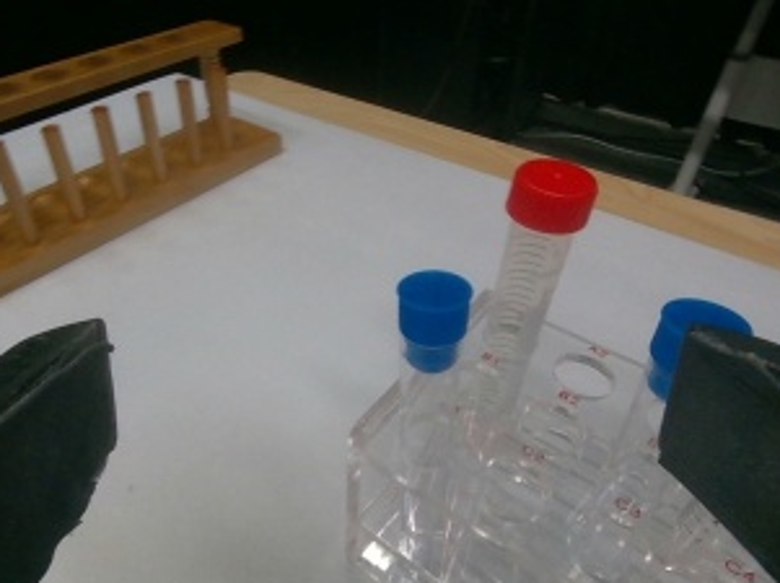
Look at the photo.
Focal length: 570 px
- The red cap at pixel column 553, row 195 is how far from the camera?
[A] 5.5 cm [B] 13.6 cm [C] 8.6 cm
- B
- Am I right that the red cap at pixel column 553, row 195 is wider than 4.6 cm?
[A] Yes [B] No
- B
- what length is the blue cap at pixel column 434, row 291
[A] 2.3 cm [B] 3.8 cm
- A
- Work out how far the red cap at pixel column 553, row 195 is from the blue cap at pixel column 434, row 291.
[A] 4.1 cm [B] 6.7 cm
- A
